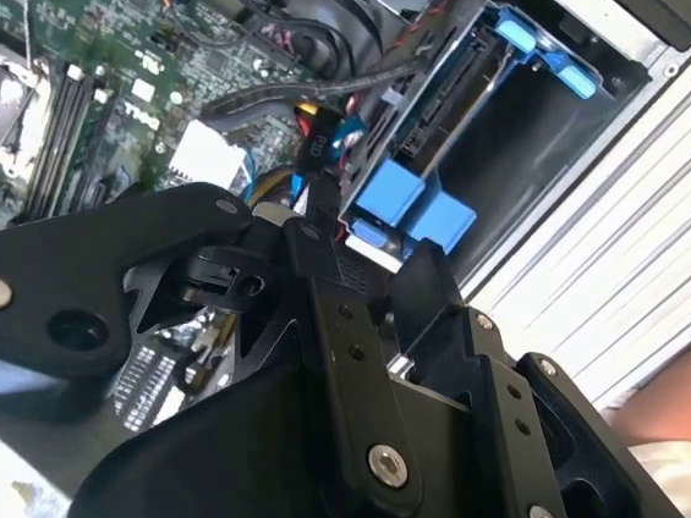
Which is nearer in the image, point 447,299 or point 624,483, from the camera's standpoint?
point 624,483

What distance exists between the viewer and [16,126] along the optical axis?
354 mm

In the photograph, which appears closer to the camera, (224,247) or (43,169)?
(224,247)

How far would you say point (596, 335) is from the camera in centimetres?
44.2

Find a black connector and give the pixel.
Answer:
[316,148]

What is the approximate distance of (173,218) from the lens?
0.095 metres

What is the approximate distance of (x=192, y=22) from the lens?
0.314 metres

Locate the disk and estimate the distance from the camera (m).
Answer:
(391, 196), 0.219 m

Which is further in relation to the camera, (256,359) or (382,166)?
(382,166)

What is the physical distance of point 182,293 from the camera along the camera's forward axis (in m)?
0.101

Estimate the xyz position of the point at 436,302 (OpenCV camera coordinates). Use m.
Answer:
(0.024, 0.012, 0.131)

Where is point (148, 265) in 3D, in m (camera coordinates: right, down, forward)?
(-0.035, 0.001, 0.087)

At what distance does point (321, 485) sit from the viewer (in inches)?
2.55

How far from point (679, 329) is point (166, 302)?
483mm

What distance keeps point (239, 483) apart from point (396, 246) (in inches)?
7.28

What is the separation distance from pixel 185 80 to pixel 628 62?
270 mm

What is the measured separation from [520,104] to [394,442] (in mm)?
264

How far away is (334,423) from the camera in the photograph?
0.221 ft

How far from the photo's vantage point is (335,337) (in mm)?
83
